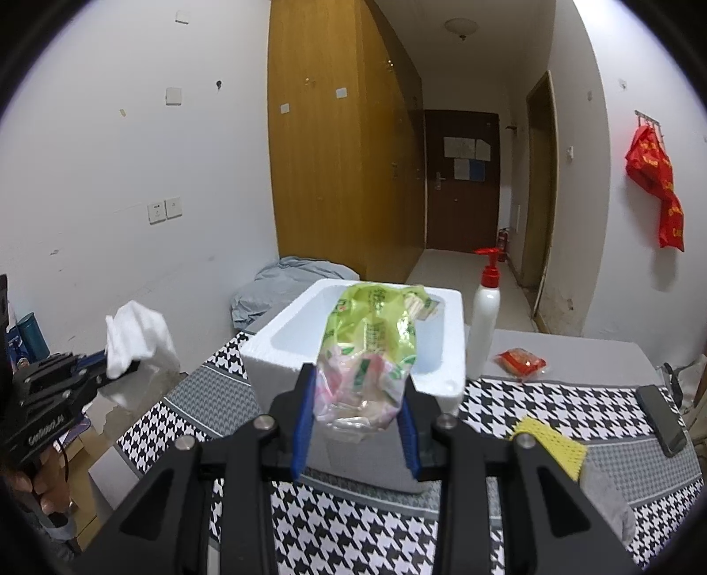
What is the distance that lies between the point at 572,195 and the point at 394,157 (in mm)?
1311

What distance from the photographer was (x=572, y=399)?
300 mm

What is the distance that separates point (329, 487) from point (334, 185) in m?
1.40

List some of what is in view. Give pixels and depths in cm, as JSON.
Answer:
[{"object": "checked tablecloth", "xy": [353, 530], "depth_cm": 19.3}, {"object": "foam box", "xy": [283, 362], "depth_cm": 19.5}]

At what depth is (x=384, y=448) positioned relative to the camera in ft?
0.66

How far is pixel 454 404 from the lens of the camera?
160 millimetres

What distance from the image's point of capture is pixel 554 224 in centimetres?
152.6

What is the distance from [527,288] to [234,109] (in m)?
2.94

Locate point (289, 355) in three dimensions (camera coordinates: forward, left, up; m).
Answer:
(0.204, 0.050, -0.042)

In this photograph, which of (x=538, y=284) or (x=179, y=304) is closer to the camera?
(x=179, y=304)

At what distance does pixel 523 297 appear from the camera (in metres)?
2.30

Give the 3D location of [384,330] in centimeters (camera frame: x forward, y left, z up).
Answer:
(11.6, -1.3, -1.3)

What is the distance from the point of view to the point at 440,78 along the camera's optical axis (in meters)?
2.65

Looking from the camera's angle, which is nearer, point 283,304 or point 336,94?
point 283,304

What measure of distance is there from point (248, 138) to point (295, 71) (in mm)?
504

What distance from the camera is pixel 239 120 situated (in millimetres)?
1120

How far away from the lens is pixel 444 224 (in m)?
3.57

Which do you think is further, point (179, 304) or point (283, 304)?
point (179, 304)
